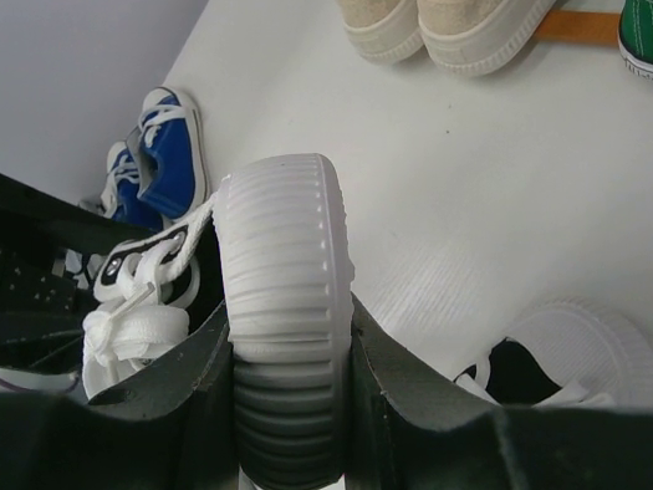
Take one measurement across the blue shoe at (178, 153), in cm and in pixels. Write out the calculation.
Physical size ≈ 8.0 cm
Opposite edges: (139, 153), (200, 153)
Size in the image = 200 − 139 = 61 px
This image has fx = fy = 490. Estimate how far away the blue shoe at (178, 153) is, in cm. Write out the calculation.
Depth = focal length × physical size ÷ size in the image = 490 × 8.0 ÷ 61 = 64.3 cm
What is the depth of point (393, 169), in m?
0.440
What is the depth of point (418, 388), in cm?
7.7
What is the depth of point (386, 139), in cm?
45.7
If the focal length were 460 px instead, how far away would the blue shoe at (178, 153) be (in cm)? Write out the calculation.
Depth = focal length × physical size ÷ size in the image = 460 × 8.0 ÷ 61 = 60.3 cm
